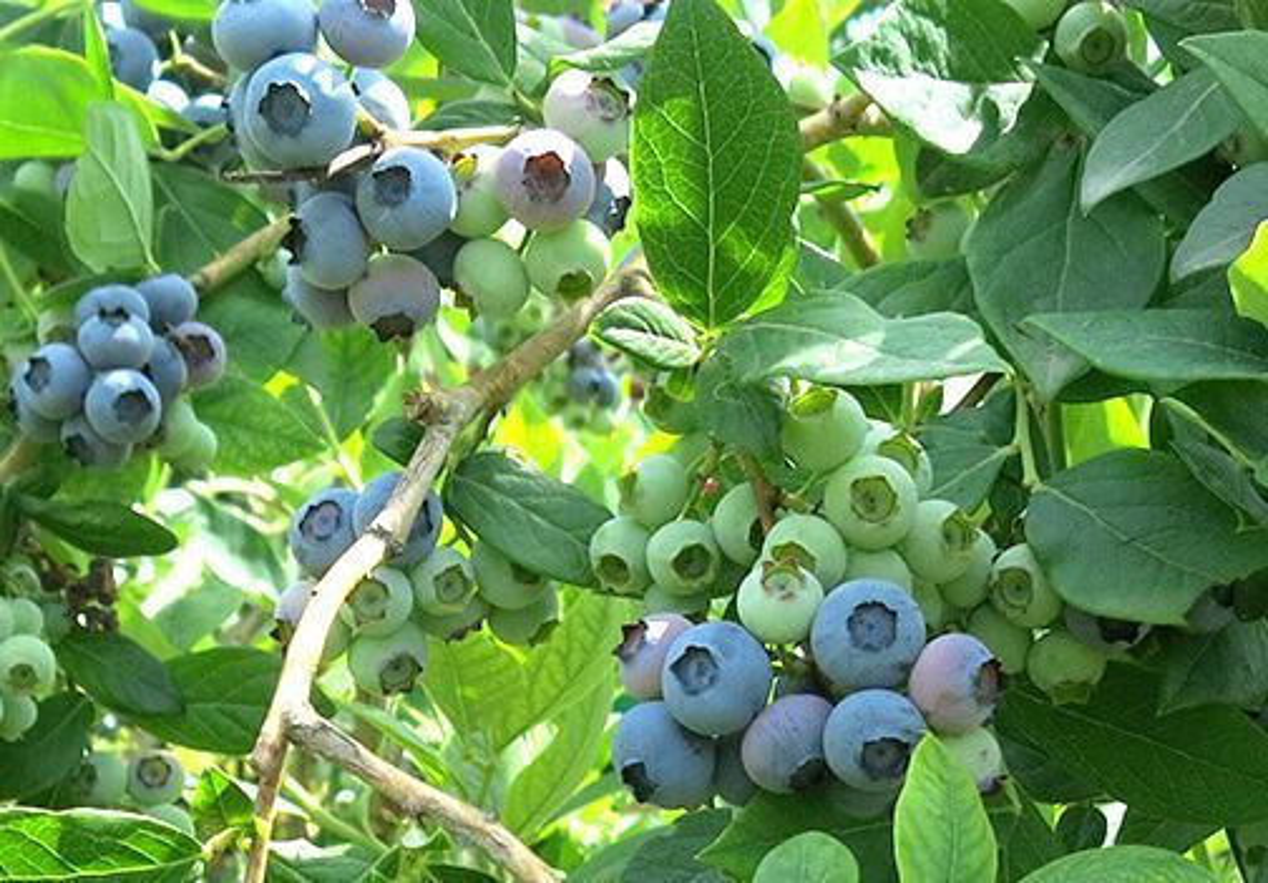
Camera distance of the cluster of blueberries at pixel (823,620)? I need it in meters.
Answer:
0.468 m.
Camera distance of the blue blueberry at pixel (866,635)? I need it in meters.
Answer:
0.464 m.
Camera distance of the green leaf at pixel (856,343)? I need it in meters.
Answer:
0.482 m.
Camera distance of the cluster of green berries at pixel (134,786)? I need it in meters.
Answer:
0.669 m.
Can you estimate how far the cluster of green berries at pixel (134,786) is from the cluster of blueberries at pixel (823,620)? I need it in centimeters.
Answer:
23.9 cm.
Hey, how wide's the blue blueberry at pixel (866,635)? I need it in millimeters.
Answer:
16 mm.
